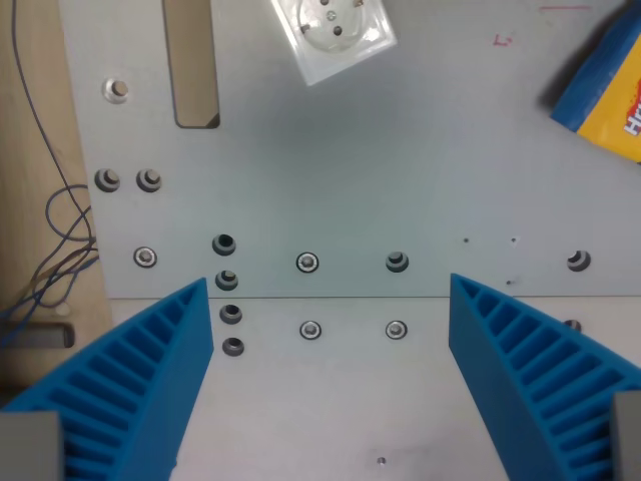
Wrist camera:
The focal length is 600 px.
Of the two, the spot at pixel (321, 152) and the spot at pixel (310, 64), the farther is the spot at pixel (321, 152).
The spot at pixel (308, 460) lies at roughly 0.536 m from the camera.
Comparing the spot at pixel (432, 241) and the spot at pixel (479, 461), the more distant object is the spot at pixel (479, 461).
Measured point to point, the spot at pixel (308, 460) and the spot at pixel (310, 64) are 0.342 m apart.
